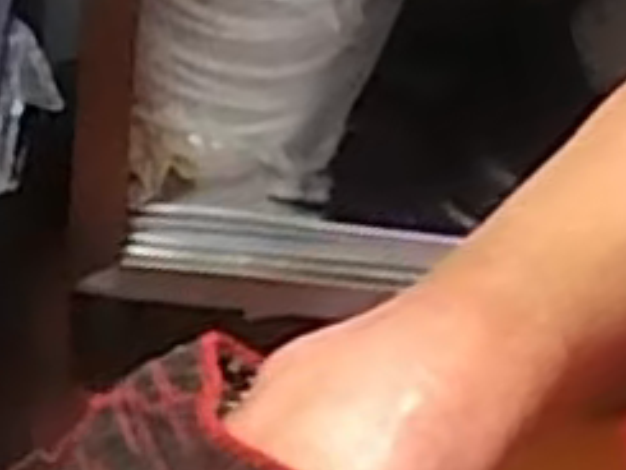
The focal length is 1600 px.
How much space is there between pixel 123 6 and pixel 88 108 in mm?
106

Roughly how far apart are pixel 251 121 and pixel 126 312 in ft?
0.772

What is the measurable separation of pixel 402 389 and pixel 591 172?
0.085m

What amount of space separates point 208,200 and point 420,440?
136.2 cm

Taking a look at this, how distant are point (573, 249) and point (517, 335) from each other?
2.9 cm

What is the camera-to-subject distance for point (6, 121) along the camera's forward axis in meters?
1.264

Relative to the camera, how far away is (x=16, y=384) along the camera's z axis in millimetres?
1583

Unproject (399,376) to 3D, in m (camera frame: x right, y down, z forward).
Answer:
(0.016, 0.027, 0.314)

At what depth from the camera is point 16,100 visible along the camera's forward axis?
1.278 metres

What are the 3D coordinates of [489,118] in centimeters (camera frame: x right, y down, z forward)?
(18.5, -12.4, 175.0)

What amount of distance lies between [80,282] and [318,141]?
0.916 feet

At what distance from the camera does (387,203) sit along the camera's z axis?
170.6cm

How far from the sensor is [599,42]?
5.874ft

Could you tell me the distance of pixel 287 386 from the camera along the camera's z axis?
321 millimetres

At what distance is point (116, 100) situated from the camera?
1571 millimetres

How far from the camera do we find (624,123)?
0.385 metres

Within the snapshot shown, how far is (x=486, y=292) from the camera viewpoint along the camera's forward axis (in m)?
0.328

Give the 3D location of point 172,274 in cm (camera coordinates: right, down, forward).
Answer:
(-14.4, 4.1, 164.2)
